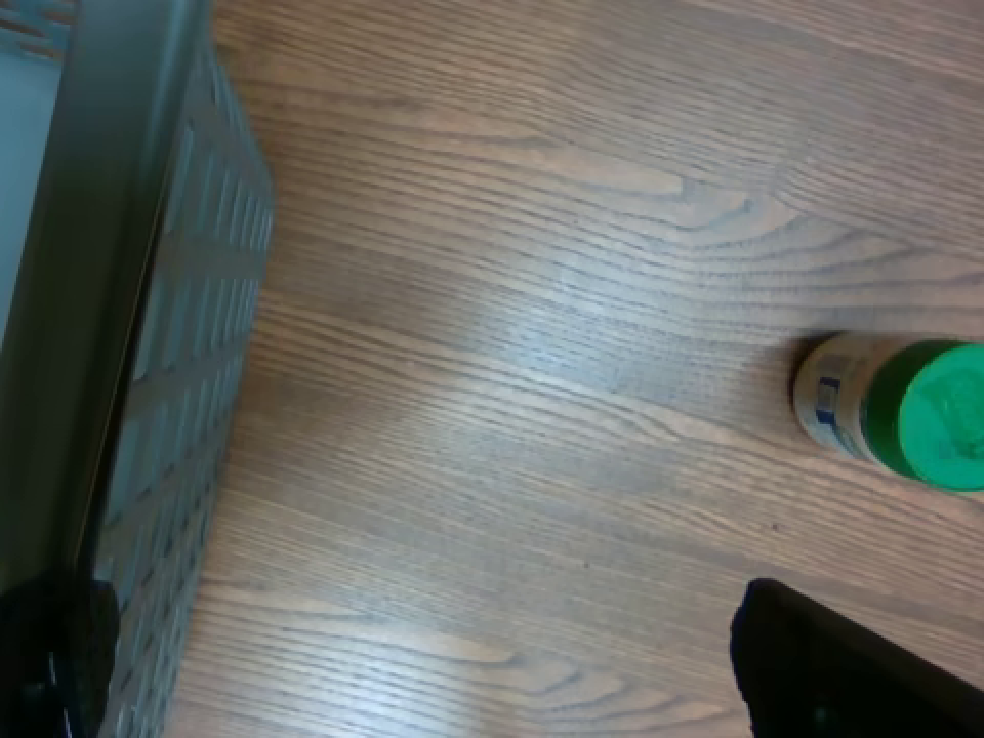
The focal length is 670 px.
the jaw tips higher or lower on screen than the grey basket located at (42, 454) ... Lower
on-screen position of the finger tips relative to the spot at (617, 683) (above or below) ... Above
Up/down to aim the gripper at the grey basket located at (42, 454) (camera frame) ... Up
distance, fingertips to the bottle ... 0.294 m
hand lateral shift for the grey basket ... 0.056 m left
